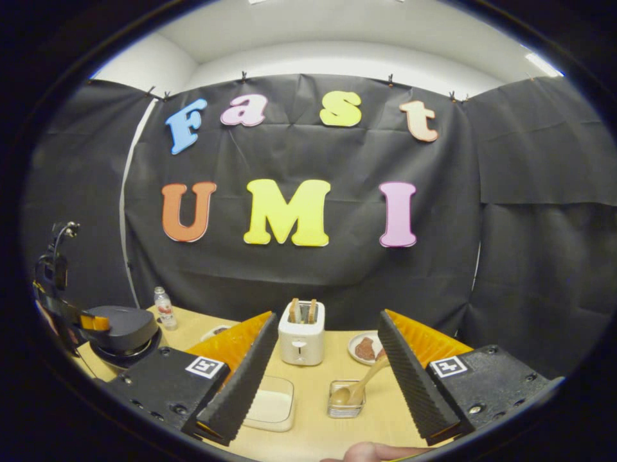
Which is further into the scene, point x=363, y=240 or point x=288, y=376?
point x=363, y=240
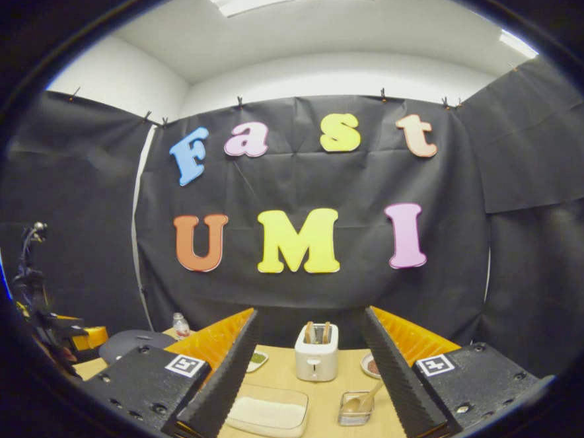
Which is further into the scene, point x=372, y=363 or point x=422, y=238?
point x=422, y=238
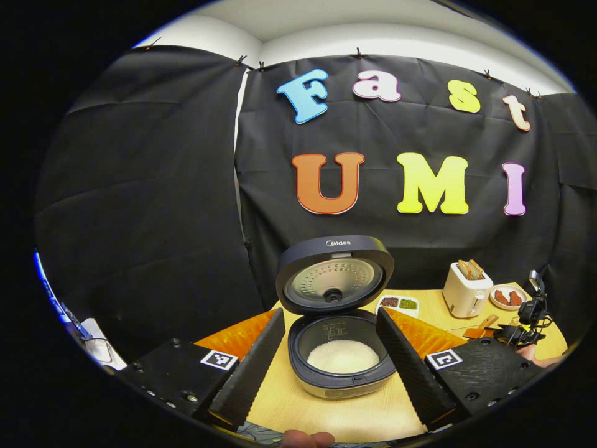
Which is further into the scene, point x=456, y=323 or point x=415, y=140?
point x=415, y=140
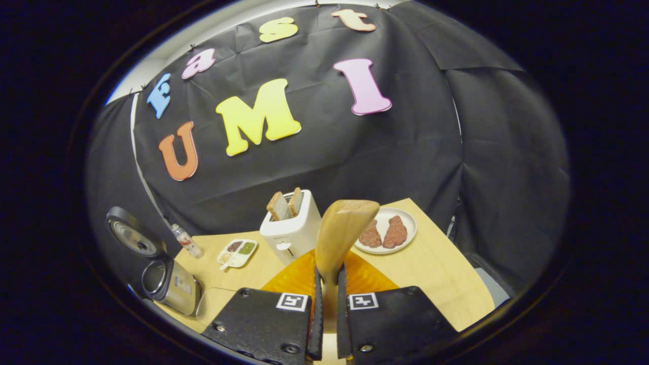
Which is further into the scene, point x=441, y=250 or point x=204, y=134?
point x=204, y=134
